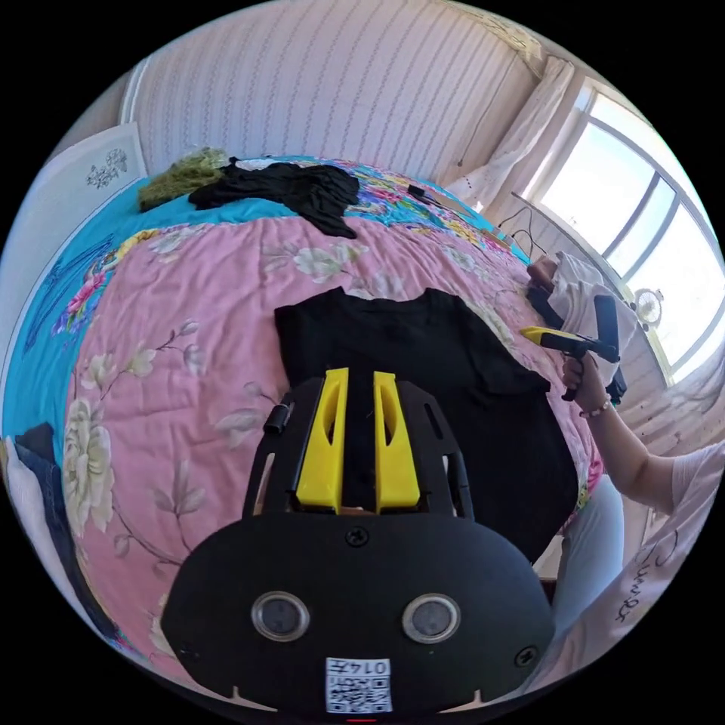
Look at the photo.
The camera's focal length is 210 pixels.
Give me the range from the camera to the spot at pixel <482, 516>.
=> 246 mm
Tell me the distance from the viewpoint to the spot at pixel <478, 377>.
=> 375 mm
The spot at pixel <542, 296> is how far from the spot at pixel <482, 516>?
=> 836 mm
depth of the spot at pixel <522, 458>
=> 313 mm
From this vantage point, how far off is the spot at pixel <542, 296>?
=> 641 mm
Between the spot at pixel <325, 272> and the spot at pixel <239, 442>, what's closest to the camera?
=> the spot at pixel <239, 442>
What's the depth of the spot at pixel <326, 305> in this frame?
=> 347 mm
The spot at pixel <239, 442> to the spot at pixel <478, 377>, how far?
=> 404 mm
